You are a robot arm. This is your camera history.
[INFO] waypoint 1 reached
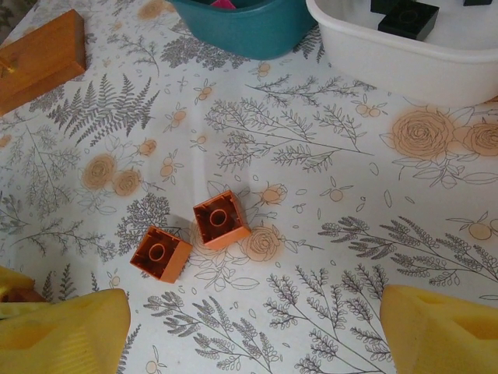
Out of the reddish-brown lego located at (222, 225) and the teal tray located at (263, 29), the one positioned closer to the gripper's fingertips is the reddish-brown lego.
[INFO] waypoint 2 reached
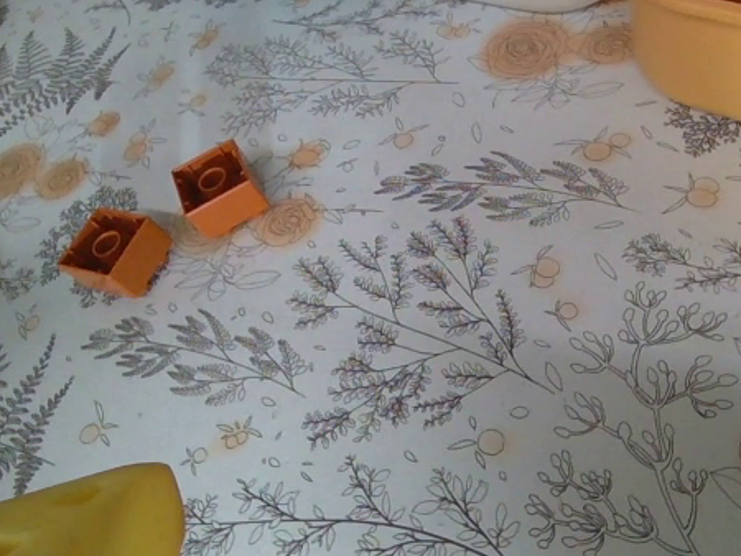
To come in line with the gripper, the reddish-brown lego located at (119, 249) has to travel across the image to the right.
